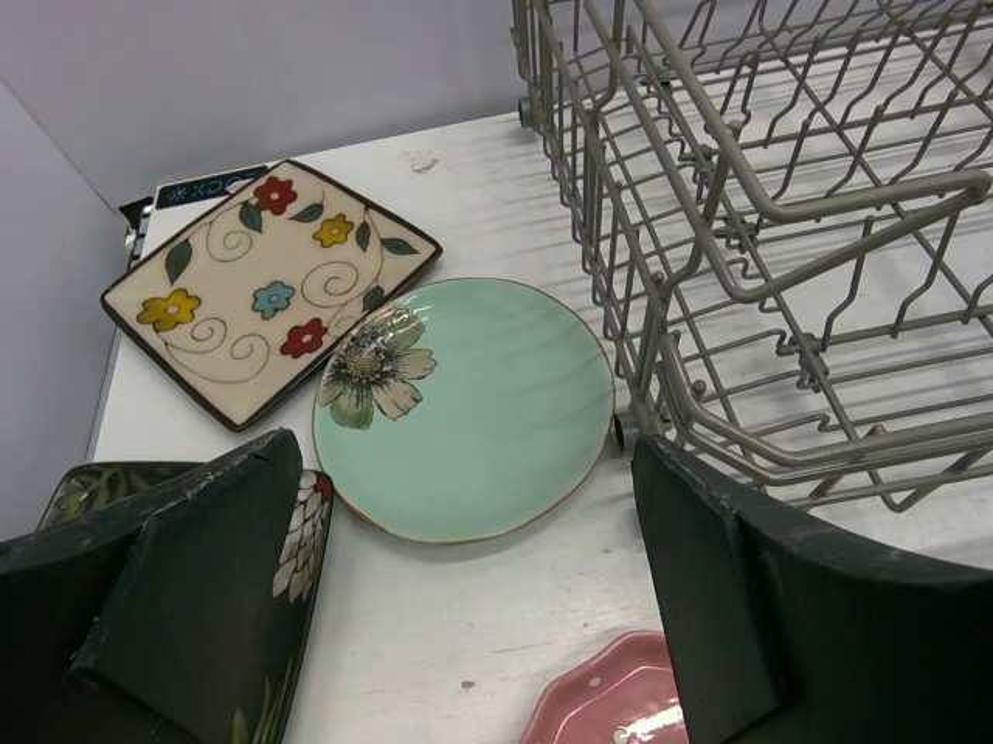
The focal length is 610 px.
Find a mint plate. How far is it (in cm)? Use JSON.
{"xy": [475, 403], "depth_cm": 41.1}
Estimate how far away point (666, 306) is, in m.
0.26
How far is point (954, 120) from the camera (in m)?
0.49
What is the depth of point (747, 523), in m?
0.09
